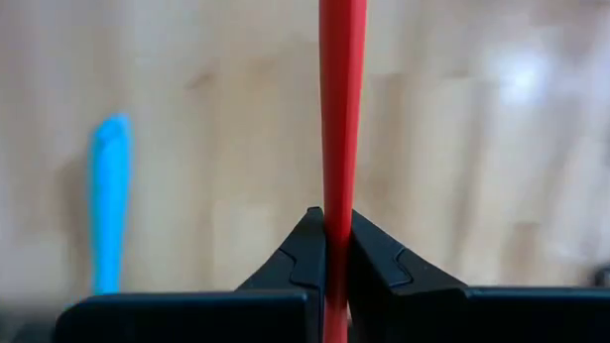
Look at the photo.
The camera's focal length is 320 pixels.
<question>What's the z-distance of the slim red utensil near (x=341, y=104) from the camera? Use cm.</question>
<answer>Maybe 7.1 centimeters.</answer>
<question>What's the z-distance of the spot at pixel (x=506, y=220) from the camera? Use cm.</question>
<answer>Maybe 29.5 centimeters.</answer>
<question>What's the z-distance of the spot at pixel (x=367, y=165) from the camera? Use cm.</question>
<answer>Maybe 24.2 centimeters.</answer>
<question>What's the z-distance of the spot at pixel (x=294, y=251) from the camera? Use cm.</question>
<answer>Maybe 7.4 centimeters.</answer>
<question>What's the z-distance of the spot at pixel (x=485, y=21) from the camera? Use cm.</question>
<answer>Maybe 23.6 centimeters.</answer>
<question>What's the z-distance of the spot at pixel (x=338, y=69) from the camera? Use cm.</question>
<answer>Maybe 6.8 centimeters.</answer>
